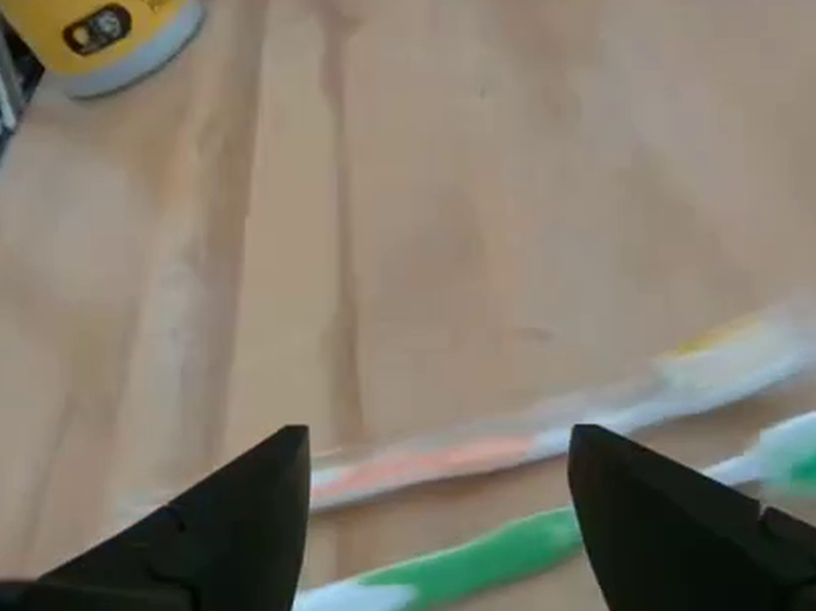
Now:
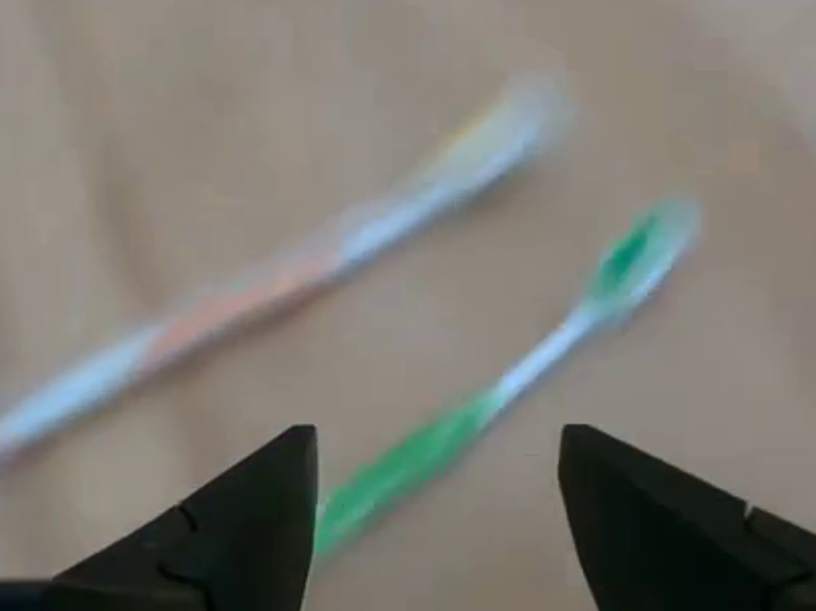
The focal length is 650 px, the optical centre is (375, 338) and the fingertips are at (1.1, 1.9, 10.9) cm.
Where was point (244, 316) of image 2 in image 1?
[419, 479]
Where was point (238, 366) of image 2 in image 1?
[404, 520]
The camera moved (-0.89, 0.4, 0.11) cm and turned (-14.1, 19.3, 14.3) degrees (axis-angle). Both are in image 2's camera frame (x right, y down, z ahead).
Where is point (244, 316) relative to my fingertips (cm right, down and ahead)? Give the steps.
Match in image 1: (419, 479)
Lens distortion: small
With the camera's turn undone = (419, 479) rotated by (14.1, -19.3, -14.3) degrees = (212, 331)
Parallax in x = 212 - 244 = -32 px
Pixels from centre = 212 - 375 = -163 px
Depth = (focal length × move right - pixels from centre × move ahead) / parallax = (650 × (-0.89) - (-163) × 0.11) / (-32) = (-578.5 - (-17.93)) / (-32) = -560.57 / (-32) = 17.5 cm
Right of the camera = (x - centre x) × depth / focal length = (244 - 375) × 17.5 / 650 = -3.5 cm
Down from the camera = (y - centre y) × depth / focal length = (316 - 338) × 17.5 / 650 = -0.6 cm
From the fingertips = (right, down, depth) - fingertips = (-3.5, -0.6, 17.5) - (1.1, 1.9, 10.9) = (-4.6, -2.5, 6.6) cm
Would the fingertips close on that exact spot? no
